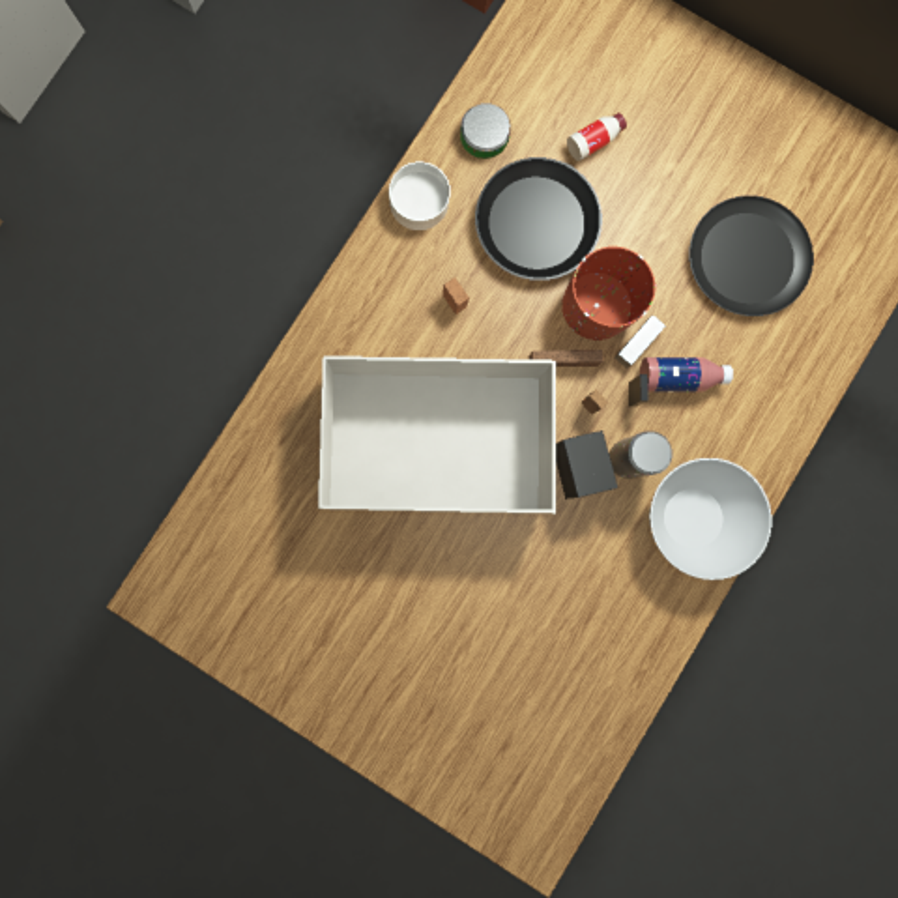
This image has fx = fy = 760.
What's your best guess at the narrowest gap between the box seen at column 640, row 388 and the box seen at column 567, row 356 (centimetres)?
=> About 5.7cm.
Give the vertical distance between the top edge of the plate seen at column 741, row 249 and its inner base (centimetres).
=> About 1.4cm.
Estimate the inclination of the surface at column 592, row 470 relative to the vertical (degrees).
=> About 90 deg.
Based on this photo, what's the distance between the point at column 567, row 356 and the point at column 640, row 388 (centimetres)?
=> About 12.5cm.
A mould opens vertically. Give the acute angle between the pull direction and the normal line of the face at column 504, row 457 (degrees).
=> About 0 deg.
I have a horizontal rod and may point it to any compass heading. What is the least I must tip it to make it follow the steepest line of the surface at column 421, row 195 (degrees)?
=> About 0 deg.
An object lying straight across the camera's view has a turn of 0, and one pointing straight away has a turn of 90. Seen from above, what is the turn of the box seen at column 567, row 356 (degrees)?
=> About 1 deg.
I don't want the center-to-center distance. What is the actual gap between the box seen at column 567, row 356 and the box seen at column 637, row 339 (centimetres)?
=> About 2.8cm.
